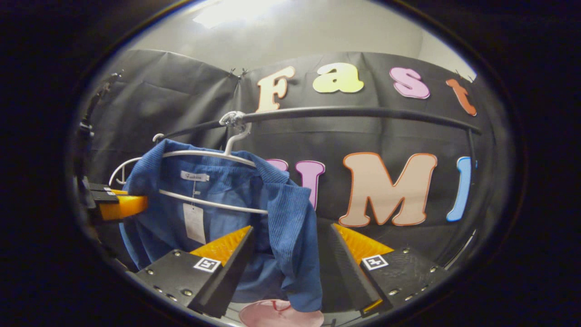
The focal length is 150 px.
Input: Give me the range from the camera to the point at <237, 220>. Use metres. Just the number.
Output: 0.190
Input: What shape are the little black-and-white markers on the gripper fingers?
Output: The markers are square.
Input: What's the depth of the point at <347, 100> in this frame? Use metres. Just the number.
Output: 0.518
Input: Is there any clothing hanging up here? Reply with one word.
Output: Yes
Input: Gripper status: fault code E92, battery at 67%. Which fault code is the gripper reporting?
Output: The gripper is reporting fault code E92.
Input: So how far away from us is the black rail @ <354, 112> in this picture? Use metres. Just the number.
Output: 0.180
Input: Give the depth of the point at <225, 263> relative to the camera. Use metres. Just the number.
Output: 0.067
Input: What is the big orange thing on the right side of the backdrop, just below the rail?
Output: It is a large letter M.
